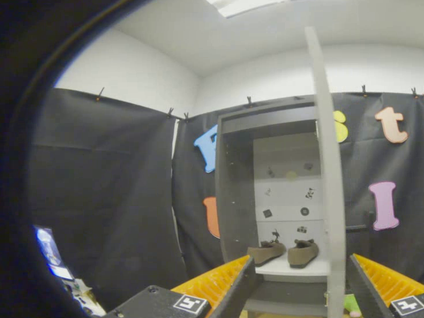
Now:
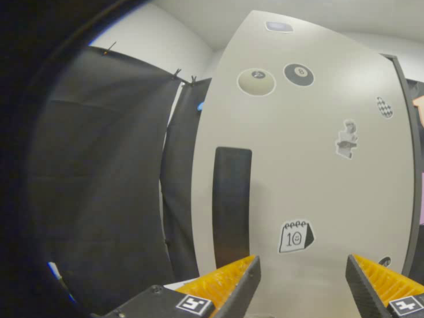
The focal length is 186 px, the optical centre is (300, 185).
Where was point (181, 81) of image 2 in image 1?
[176, 118]
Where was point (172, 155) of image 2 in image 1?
[179, 185]
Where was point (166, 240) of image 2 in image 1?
[182, 253]
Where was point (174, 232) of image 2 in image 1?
[189, 246]
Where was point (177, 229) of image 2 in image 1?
[191, 244]
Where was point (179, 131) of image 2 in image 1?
[182, 163]
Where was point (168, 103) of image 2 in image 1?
[168, 139]
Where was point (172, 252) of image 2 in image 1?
[188, 263]
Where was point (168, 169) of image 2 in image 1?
[177, 196]
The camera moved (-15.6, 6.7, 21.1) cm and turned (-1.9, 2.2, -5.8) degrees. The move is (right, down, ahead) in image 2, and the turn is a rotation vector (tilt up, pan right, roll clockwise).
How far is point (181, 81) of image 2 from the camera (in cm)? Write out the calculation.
Match in image 1: (176, 118)
Lens distortion: too large to triangulate
Depth by eye ≈ 84.2 cm
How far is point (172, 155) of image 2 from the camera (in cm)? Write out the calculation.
Match in image 1: (179, 185)
Lens distortion: too large to triangulate
Depth by eye ≈ 84.2 cm
